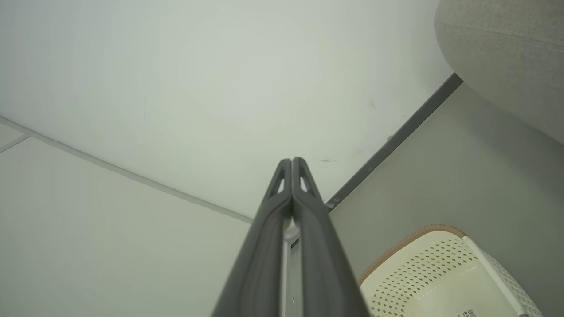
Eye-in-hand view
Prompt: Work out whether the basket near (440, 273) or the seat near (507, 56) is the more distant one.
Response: I think the basket.

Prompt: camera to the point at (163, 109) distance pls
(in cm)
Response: About 77.5 cm.

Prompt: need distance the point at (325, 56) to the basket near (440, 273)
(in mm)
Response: roughly 626 mm

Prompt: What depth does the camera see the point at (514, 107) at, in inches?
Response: 13.1 in from the camera.

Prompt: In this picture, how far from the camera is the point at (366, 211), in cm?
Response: Roughly 81.7 cm.

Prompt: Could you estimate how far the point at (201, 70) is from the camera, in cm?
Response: Estimated at 69.1 cm.

